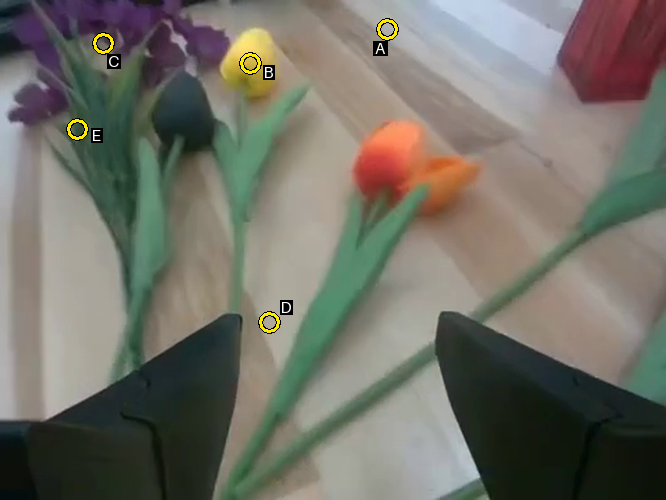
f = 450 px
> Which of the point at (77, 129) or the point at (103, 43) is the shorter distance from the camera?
The point at (77, 129)
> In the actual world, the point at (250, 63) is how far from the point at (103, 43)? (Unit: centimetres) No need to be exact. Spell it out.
Thirteen centimetres
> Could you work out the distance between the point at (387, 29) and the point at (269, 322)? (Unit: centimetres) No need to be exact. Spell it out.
Twenty-six centimetres
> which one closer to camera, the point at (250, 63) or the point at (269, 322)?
The point at (269, 322)
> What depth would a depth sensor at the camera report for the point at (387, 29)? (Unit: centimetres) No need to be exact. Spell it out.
Thirty-four centimetres
